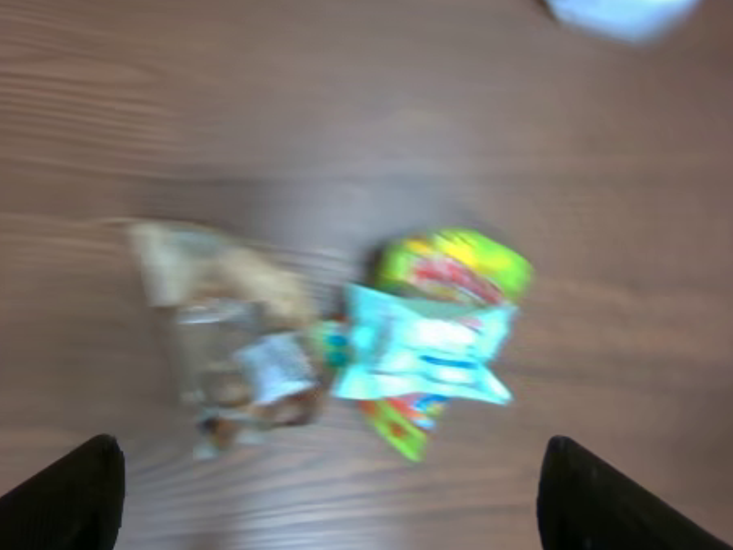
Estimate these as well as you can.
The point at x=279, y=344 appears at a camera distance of 13.8 in.
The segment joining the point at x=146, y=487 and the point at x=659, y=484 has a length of 17.2 in.
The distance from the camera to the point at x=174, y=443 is 15.8 in.
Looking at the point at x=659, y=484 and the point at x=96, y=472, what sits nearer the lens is the point at x=96, y=472.
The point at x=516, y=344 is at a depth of 17.8 in.
